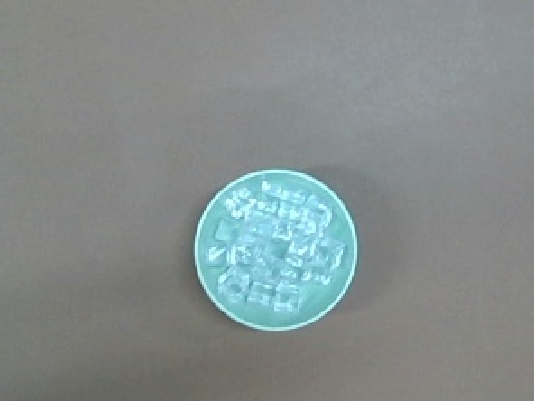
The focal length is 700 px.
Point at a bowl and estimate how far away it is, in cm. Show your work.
Location: (273, 251)
Endpoints: (193, 251), (356, 251)
Size in the image = 356 - 193 = 163 px
Actual size ~ 13.5 cm
Depth = focal length * actual size / size in the image = 700 * 13.5 / 163 = 58.0 cm
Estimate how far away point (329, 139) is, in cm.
62.9
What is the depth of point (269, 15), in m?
0.618
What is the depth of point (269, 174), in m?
0.590
